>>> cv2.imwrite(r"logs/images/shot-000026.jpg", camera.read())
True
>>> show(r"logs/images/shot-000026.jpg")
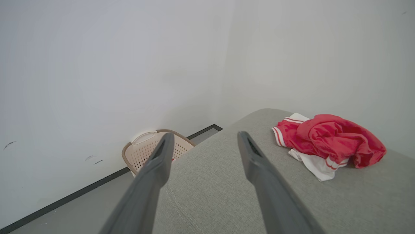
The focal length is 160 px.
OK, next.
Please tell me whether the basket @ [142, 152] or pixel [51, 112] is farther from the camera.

the basket @ [142, 152]

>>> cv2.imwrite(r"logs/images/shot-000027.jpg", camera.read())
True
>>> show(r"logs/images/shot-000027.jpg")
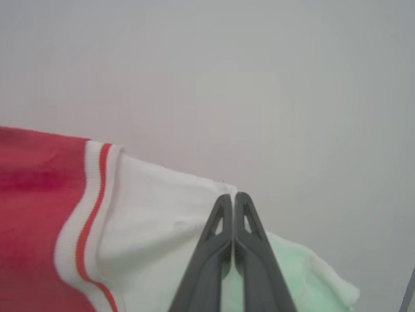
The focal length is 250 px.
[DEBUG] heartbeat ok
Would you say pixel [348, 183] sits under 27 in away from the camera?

yes

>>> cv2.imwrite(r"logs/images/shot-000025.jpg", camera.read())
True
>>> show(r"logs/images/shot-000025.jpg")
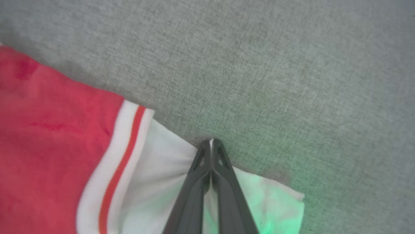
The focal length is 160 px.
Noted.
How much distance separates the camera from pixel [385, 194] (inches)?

approximately 4.2 in

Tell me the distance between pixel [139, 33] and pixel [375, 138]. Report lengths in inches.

approximately 6.9 in

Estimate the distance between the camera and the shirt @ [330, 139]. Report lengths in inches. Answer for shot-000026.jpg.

approximately 11.1 in

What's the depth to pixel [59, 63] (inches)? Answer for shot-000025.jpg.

approximately 4.0 in

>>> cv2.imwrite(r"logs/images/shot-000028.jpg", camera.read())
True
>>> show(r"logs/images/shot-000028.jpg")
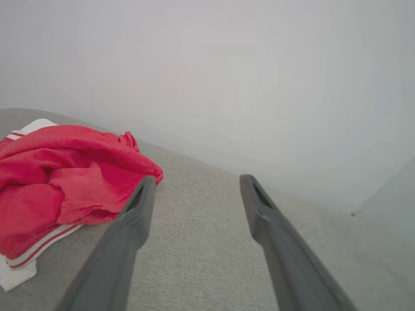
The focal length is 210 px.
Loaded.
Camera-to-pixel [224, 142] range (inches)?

approximately 23.6 in

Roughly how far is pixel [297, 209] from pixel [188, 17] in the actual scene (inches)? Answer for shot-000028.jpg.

approximately 17.7 in

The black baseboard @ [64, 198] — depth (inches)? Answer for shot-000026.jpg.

approximately 25.0 in

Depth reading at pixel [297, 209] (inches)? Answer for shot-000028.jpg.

approximately 17.0 in

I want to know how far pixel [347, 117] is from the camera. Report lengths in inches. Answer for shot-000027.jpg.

approximately 10.5 in

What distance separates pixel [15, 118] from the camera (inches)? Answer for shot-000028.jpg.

approximately 14.0 in

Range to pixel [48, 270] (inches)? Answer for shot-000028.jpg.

approximately 7.3 in

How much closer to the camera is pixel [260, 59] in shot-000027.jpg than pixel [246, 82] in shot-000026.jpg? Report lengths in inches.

23.1 in

